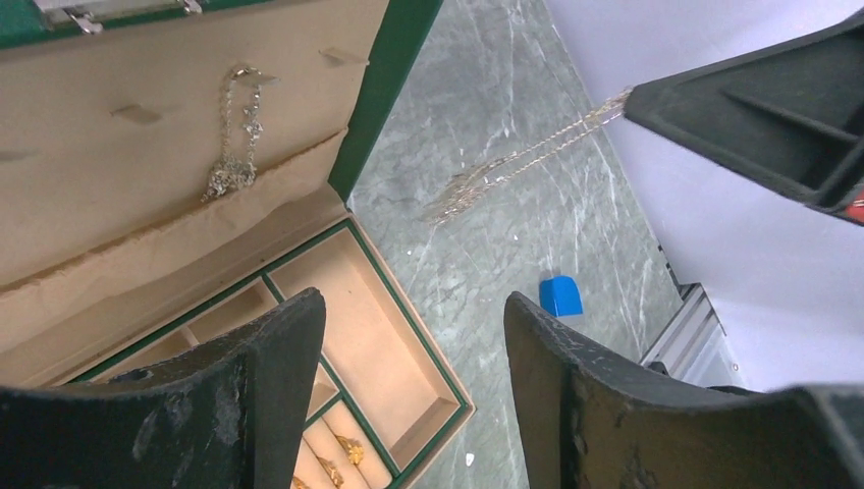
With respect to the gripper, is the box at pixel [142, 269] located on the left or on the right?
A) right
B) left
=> B)
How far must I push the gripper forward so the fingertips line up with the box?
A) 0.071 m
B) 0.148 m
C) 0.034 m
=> C)
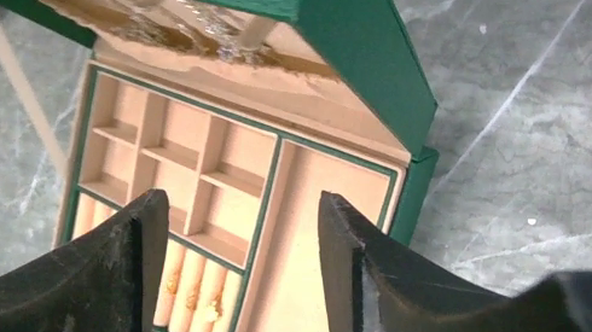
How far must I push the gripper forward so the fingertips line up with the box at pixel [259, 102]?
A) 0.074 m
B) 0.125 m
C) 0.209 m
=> B)
